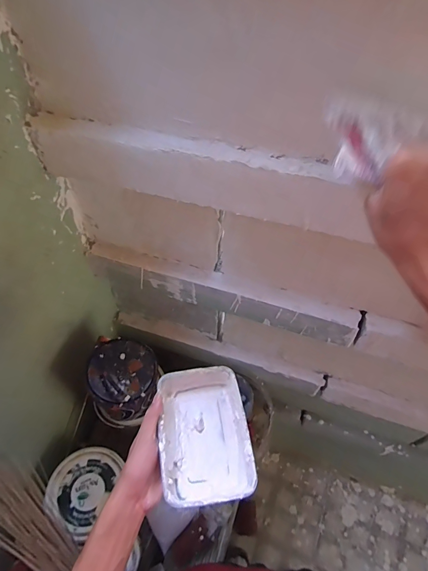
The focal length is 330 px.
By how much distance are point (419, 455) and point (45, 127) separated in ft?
5.61

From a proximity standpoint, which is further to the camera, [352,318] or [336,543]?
[336,543]

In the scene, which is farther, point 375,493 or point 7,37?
point 375,493

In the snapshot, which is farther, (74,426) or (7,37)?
(74,426)

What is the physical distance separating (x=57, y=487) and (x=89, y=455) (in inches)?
3.32

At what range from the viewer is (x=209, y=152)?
0.45 meters

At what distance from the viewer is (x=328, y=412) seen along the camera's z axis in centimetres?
102.0

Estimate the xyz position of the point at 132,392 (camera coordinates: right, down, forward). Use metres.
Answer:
(-0.172, 0.225, 0.703)

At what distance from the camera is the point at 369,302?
0.62 metres

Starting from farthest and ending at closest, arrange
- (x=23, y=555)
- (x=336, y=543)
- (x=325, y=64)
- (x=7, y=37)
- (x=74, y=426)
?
(x=336, y=543) → (x=74, y=426) → (x=23, y=555) → (x=7, y=37) → (x=325, y=64)

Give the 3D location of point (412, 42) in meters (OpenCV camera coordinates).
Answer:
(0.189, -0.231, 0.318)

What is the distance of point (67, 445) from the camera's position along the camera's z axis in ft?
2.72

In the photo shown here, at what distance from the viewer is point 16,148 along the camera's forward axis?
49.8 cm

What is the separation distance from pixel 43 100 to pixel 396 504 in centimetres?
173.9

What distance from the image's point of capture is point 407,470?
4.554ft

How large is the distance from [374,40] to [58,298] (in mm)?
658

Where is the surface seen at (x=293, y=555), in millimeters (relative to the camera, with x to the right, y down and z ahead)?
(296, 1001, 1240)

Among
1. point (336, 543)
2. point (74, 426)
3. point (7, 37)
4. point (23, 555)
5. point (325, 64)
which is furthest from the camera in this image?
point (336, 543)

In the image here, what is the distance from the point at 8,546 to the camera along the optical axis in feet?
1.80

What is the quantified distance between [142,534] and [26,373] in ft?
1.66

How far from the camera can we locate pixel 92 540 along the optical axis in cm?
37.9

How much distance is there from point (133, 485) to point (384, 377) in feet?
2.11

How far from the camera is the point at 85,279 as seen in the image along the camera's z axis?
0.75 metres
